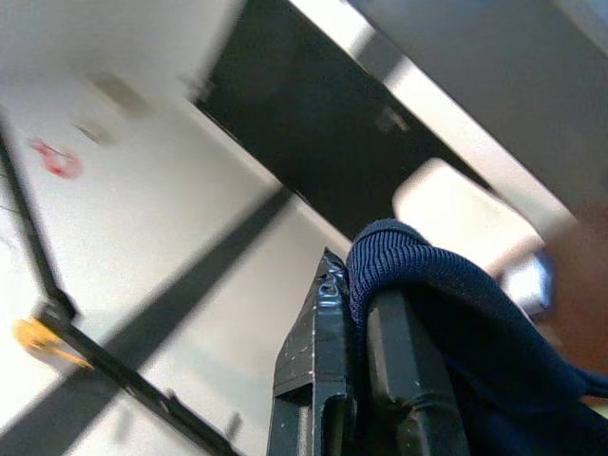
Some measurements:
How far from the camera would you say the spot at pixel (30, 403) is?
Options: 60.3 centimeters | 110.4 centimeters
110.4 centimeters
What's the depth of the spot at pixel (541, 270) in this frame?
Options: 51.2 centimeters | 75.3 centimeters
51.2 centimeters
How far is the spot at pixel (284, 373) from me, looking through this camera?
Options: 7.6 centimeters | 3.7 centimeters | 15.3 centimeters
7.6 centimeters
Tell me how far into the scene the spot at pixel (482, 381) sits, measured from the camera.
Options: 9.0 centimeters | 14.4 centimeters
9.0 centimeters
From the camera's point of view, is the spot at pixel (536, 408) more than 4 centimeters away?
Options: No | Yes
Yes
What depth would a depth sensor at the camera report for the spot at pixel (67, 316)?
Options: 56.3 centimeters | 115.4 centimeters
115.4 centimeters
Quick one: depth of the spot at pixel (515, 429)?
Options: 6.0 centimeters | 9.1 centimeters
9.1 centimeters
